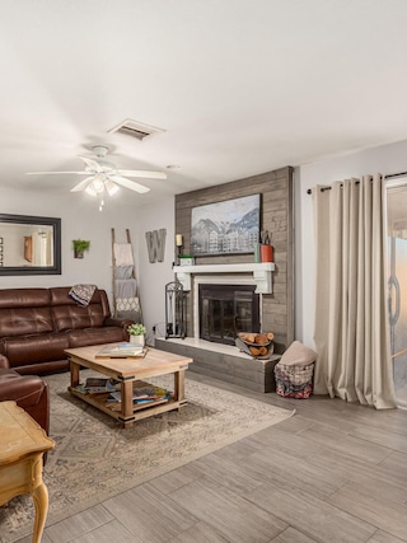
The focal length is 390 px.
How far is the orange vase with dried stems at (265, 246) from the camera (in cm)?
471.9
